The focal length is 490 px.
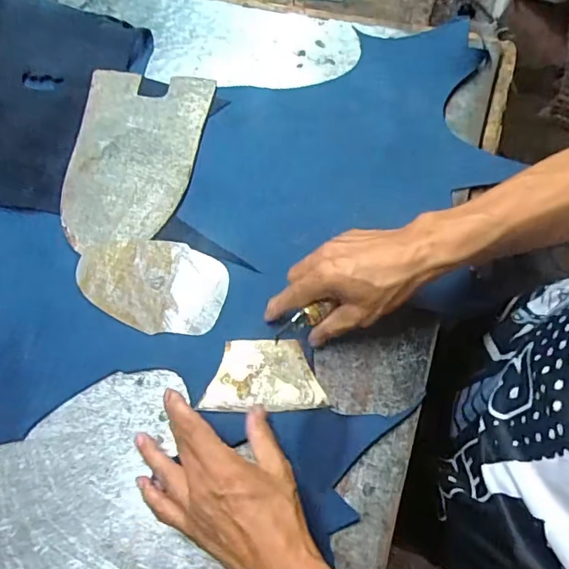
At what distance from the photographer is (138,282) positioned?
48.9 cm

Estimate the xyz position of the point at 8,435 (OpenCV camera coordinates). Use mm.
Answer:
(-243, 133, 436)

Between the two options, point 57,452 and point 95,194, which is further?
point 95,194

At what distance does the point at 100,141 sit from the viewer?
1.851ft

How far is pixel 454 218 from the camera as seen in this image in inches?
15.17

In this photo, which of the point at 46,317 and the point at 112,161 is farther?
the point at 112,161

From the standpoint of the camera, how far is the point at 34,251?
50.5cm

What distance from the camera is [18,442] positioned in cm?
43.4

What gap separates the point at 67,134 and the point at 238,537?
0.478 meters

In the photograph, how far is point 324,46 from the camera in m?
0.625

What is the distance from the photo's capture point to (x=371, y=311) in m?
0.409

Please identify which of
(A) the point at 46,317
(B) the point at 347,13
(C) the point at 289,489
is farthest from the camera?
(B) the point at 347,13

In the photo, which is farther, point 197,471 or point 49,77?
point 49,77

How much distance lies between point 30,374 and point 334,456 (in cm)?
28.6

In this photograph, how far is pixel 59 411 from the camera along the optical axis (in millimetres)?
444

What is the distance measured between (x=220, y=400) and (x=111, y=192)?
10.20 inches

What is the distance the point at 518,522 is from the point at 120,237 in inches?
16.83

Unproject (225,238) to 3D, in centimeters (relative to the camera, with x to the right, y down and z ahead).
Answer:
(-6.1, -4.7, 51.0)

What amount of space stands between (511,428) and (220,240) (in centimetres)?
31.2

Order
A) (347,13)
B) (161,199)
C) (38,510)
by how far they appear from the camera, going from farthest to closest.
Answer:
(347,13) → (161,199) → (38,510)

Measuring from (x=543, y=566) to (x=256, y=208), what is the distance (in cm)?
39.6

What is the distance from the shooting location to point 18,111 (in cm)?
59.3

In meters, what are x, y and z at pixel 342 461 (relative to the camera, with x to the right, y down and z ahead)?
(0.049, 0.150, 0.419)
